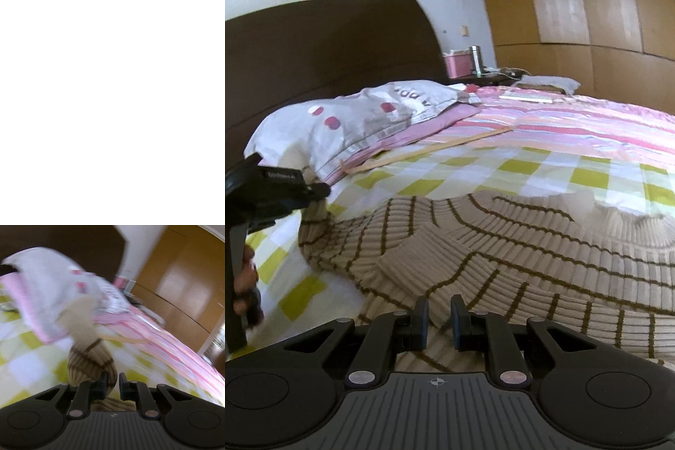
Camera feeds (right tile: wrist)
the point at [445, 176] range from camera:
39.3 cm.
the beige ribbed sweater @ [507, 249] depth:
23.0 cm.
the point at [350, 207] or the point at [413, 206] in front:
The point at [413, 206].
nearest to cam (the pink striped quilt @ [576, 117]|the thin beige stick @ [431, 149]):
The thin beige stick.
